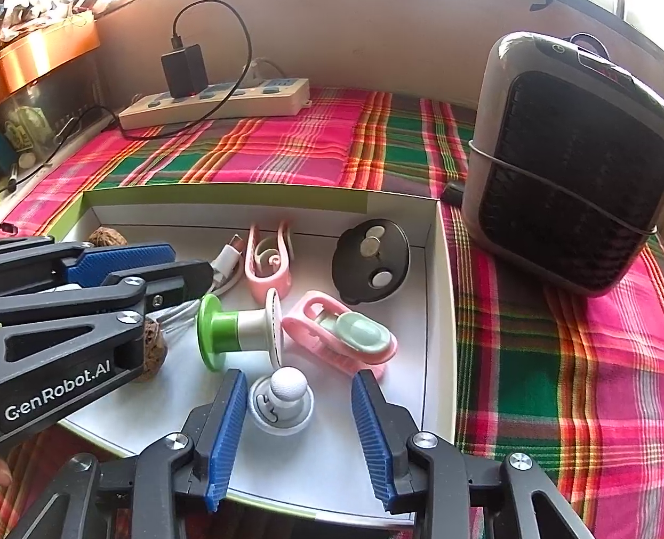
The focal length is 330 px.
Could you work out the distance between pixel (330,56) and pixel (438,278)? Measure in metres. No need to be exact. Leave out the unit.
0.37
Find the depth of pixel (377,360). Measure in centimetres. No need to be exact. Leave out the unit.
12
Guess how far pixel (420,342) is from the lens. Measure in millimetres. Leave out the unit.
147
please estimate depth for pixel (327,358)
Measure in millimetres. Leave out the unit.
138
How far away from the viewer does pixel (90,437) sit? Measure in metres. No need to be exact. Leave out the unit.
0.09
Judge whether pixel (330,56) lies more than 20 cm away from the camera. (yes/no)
Yes
